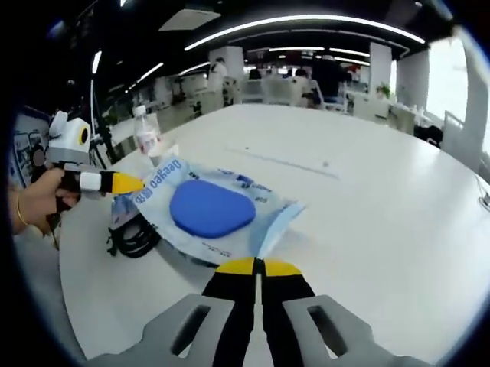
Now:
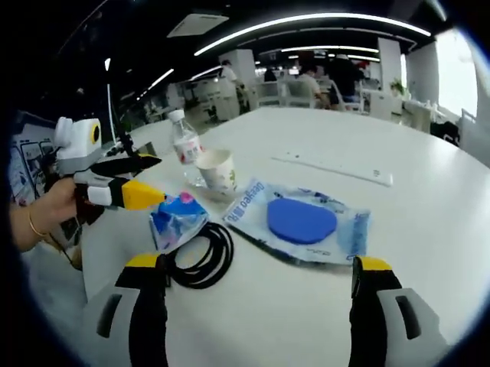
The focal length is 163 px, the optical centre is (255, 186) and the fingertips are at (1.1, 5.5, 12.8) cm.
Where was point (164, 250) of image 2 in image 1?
[115, 225]
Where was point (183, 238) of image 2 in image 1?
[129, 216]
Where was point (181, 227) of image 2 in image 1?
[129, 206]
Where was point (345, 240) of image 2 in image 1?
[259, 236]
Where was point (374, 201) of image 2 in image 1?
[312, 191]
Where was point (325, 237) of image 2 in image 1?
[232, 231]
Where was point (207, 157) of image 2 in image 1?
[159, 147]
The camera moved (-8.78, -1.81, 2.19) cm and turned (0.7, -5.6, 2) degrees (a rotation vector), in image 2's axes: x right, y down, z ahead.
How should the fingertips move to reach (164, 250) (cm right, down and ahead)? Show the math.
Match in image 1: (115, 225)
Lens distortion: too large to triangulate
Depth ~ 19.3 cm
Right of the camera ~ -12.8 cm
Down from the camera ~ 9.2 cm
From the fingertips = (right, down, depth) - fingertips = (-12.8, 9.2, 19.3) - (1.1, 5.5, 12.8) = (-13.9, 3.7, 6.5) cm
Between the fingers? no
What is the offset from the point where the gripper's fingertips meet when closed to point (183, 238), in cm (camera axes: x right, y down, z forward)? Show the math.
Match in image 1: (129, 216)
Lens distortion: too large to triangulate
Depth ~ 21.1 cm
Right of the camera ~ -10.4 cm
Down from the camera ~ 7.7 cm
From the fingertips = (right, down, depth) - fingertips = (-10.4, 7.7, 21.1) - (1.1, 5.5, 12.8) = (-11.5, 2.2, 8.3) cm
Between the fingers? no
